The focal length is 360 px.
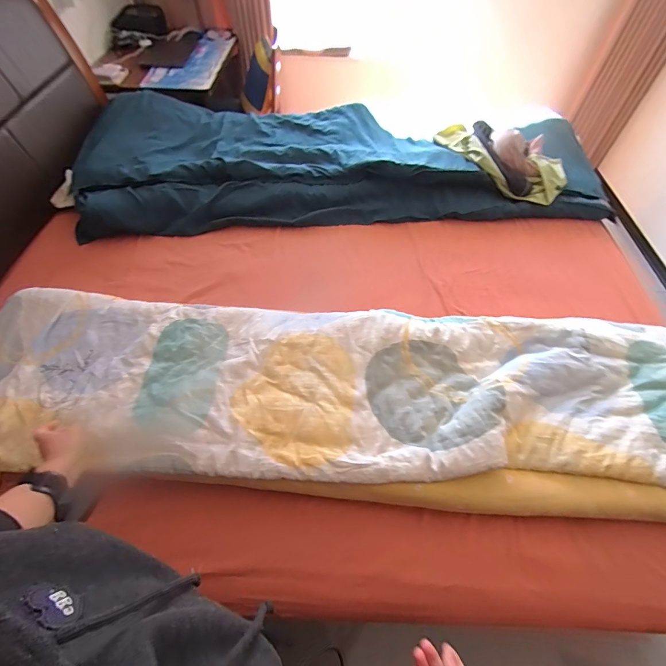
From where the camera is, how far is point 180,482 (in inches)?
29.38

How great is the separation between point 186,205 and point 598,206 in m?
1.43

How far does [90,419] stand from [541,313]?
1.16 meters

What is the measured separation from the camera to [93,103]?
1549 millimetres

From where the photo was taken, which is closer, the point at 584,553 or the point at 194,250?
the point at 584,553

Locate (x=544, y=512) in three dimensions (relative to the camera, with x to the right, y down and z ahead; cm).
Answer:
(40.4, 34.3, 68.8)

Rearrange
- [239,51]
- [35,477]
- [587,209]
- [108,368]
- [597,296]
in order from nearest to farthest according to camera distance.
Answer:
1. [35,477]
2. [108,368]
3. [597,296]
4. [587,209]
5. [239,51]

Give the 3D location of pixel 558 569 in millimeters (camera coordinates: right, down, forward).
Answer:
(414, 434, 660)

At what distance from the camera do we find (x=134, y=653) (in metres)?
0.22

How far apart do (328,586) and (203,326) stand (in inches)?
23.70

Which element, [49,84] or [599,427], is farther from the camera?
[49,84]

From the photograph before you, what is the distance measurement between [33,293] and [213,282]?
16.97 inches

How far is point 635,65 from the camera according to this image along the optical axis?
198.1cm

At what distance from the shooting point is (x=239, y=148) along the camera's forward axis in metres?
1.41

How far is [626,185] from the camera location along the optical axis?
79.17 inches

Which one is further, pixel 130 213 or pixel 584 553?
pixel 130 213

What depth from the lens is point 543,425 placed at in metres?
0.74

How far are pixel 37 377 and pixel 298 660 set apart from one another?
1.00 metres

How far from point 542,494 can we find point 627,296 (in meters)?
0.74

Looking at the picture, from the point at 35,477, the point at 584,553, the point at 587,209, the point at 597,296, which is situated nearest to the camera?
the point at 35,477

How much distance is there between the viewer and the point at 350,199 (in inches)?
49.60

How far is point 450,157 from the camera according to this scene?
4.316ft

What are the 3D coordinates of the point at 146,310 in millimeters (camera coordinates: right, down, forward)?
(-458, -54, 883)
